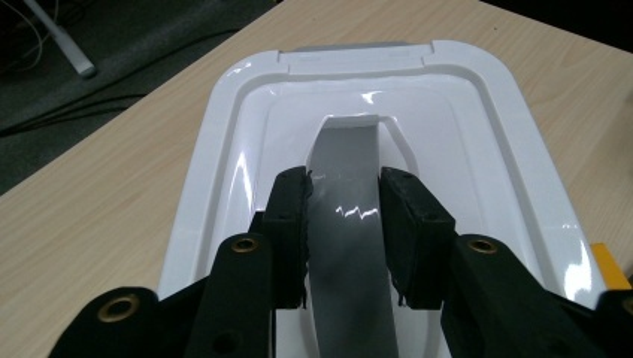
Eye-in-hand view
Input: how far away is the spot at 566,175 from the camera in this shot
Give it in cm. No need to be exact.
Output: 28
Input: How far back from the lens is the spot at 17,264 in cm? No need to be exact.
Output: 29
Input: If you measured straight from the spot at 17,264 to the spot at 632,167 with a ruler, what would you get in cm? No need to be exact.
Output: 56
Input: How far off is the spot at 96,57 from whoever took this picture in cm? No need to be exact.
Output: 148
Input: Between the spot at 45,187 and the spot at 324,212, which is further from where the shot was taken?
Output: spot at 45,187
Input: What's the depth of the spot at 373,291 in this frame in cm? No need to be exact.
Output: 10
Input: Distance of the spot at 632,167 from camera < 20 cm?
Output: no
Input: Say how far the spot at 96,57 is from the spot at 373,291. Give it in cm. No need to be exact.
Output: 182
